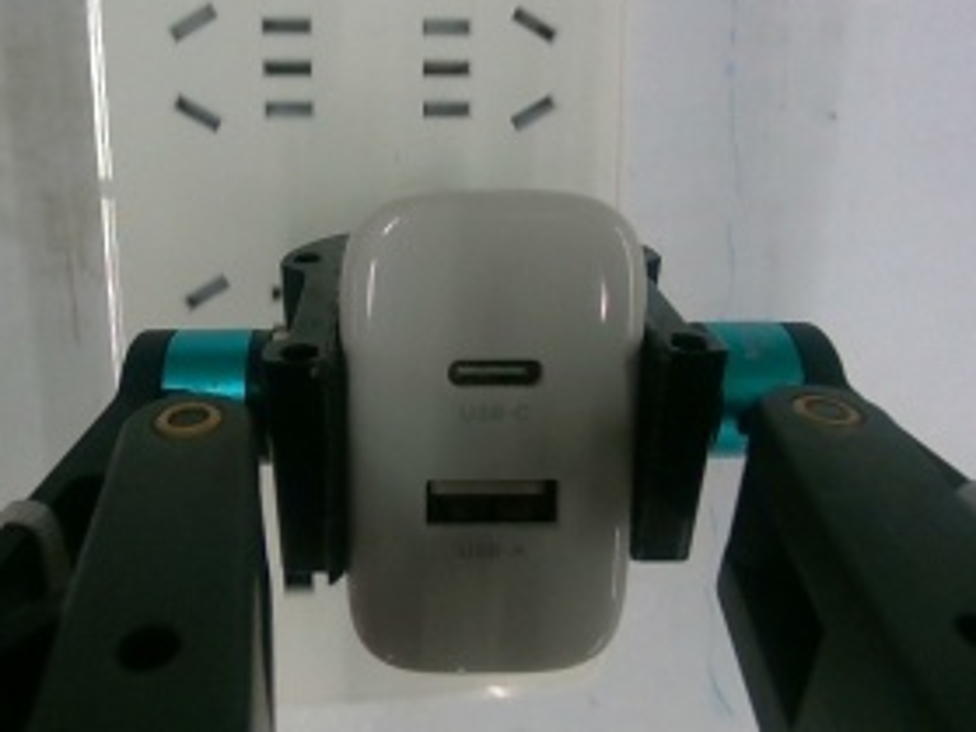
What's the biggest dimension of the white charger?
6.1 cm
Tell me if the white charger would slide into a 2 cm opening without touching the sides.
No
between the white power strip at (358, 61) and the white charger which is further from camera
The white power strip
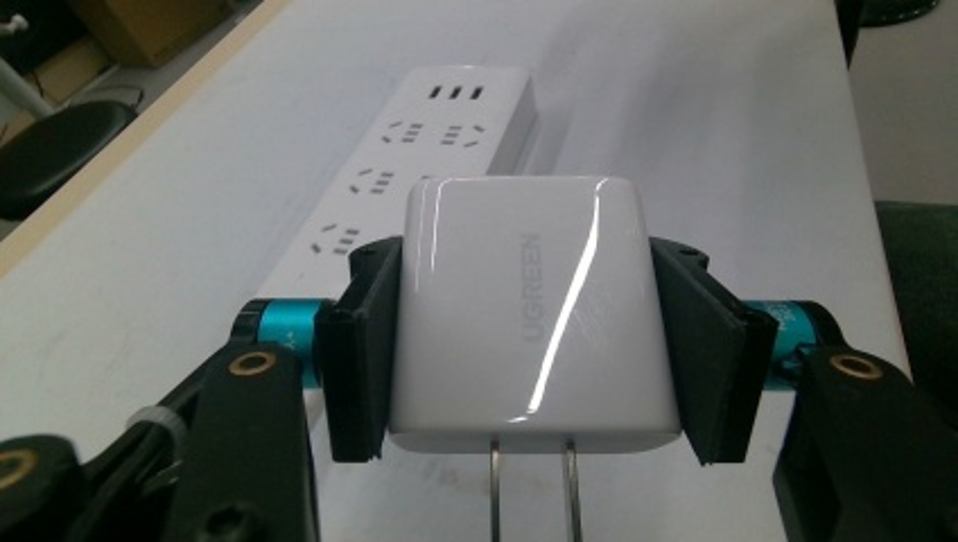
Tell me if the small white plug adapter at (529, 371) would slide into a 3.8 cm opening without touching the sides.
No
between the power strip and the small white plug adapter at (529, 371) which is further from camera
The power strip
